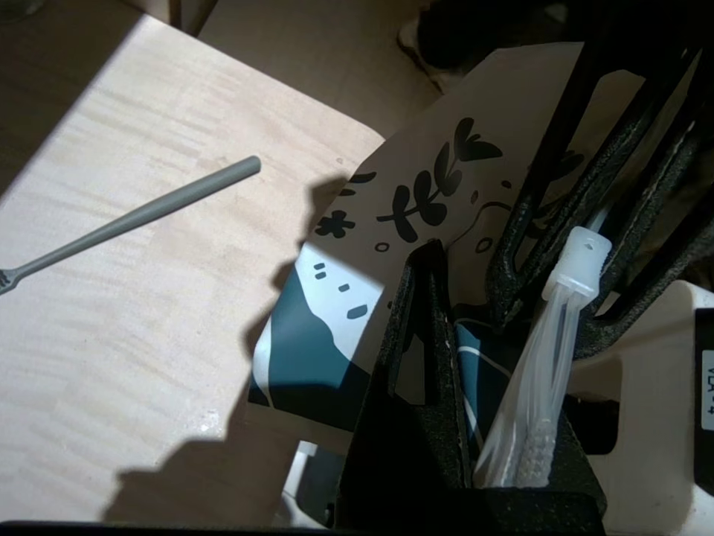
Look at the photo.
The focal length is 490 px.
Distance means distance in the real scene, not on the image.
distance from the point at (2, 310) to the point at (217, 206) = 5 inches
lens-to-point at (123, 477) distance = 10 inches
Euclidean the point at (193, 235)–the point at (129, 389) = 4 inches
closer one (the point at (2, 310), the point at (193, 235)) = The point at (2, 310)
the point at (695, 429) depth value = 8 inches
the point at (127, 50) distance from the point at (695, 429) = 16 inches
